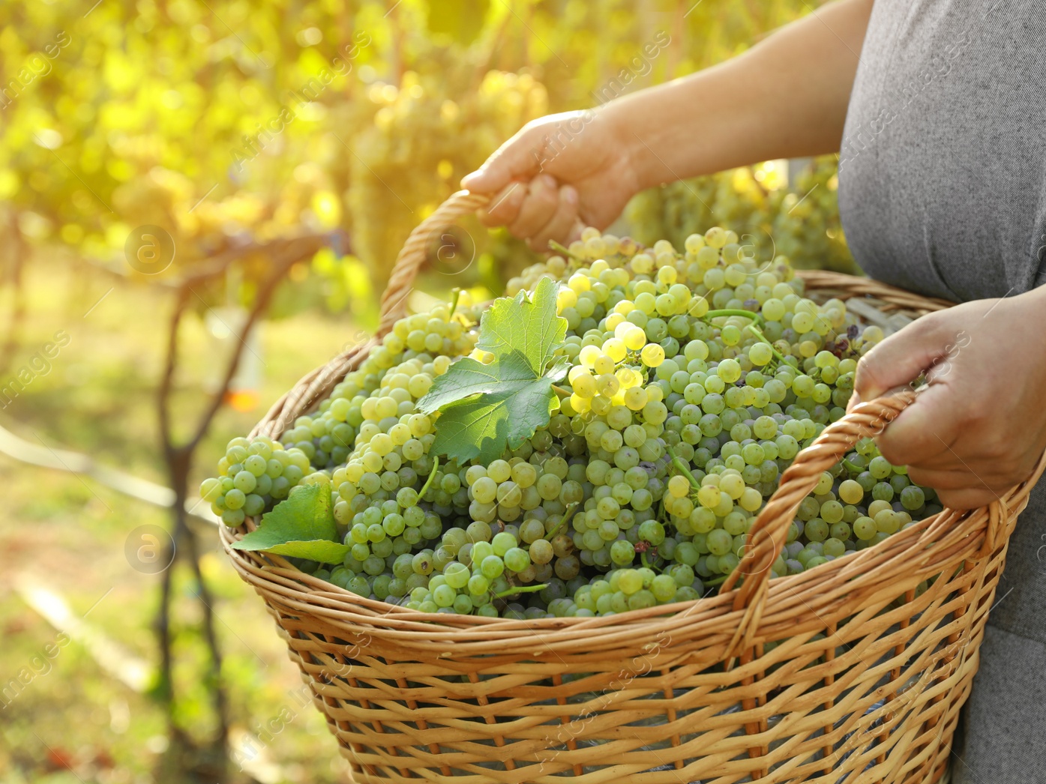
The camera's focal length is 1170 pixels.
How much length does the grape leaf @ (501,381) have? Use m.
Maybe 0.124 metres.

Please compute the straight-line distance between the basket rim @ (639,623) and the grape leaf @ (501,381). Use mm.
About 190 millimetres apart.

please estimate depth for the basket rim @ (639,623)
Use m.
Maybe 0.614 metres.

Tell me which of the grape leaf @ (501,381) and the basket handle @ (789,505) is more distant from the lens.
The grape leaf, I'd say.

